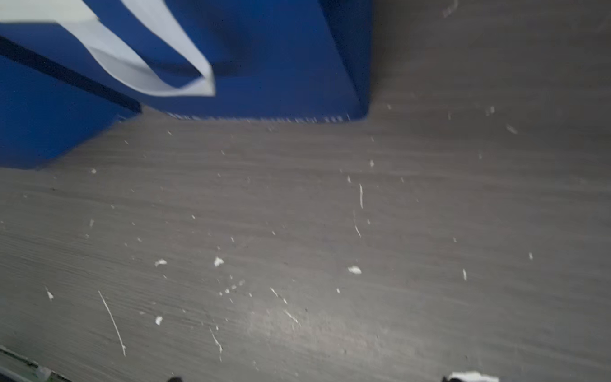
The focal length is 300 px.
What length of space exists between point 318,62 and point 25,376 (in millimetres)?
572

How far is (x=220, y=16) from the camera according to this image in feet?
0.472

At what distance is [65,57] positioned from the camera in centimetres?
21.7

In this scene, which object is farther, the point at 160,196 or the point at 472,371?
the point at 160,196

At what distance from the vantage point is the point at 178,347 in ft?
1.059

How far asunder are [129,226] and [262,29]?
29.0cm

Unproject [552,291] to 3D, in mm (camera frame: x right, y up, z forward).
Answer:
(165, -62, 188)

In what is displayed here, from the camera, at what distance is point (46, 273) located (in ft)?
1.369

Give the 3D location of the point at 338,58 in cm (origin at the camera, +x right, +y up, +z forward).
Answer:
(1.7, 6.2, 16.0)

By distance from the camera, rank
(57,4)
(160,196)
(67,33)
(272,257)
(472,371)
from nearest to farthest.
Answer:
(57,4)
(67,33)
(472,371)
(272,257)
(160,196)

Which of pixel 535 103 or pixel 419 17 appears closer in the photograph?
pixel 535 103

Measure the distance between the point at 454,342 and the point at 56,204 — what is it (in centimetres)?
47.7

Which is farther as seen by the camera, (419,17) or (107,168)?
(107,168)

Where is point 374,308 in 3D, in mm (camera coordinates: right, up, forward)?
(56, -89, 236)

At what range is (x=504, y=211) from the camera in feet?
0.658

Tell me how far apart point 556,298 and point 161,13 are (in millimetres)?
265

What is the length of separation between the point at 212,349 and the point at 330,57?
0.921ft

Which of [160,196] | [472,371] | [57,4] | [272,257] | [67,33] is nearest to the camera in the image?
[57,4]

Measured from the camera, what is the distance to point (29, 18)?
0.576ft

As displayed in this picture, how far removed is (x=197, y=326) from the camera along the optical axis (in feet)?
1.024

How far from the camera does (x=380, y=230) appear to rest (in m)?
0.236

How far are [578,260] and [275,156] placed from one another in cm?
23.3

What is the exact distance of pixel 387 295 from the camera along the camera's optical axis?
9.15 inches
